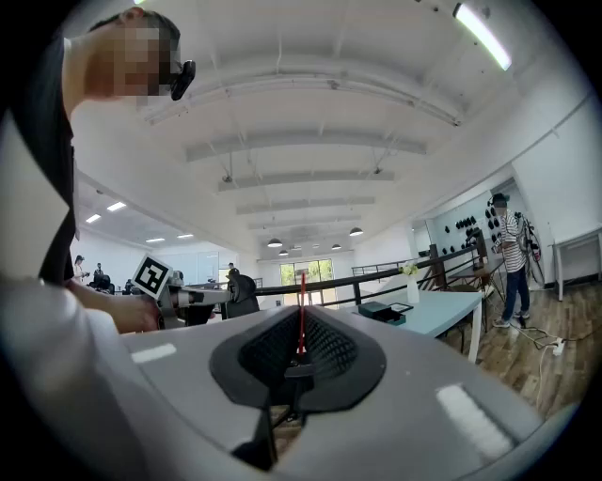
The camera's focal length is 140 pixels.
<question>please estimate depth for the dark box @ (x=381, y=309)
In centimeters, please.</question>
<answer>81 centimeters</answer>
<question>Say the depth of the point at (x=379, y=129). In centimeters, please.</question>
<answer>240 centimeters</answer>
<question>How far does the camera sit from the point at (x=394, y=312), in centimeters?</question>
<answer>75 centimeters</answer>
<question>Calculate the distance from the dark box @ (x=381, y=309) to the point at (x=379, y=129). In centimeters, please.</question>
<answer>340 centimeters</answer>
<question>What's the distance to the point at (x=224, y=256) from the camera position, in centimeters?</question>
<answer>572 centimeters</answer>
